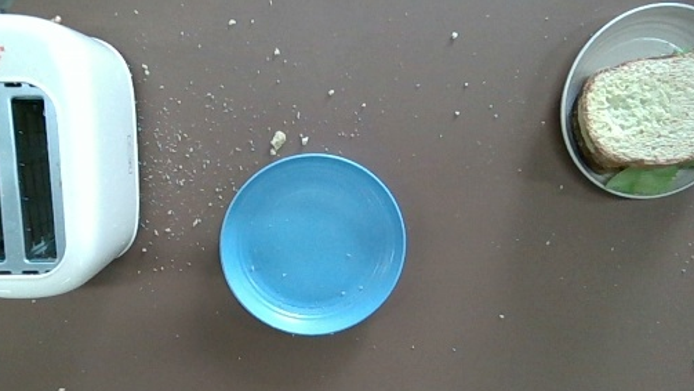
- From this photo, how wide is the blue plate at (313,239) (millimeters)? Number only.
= 195
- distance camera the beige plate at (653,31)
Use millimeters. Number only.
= 550
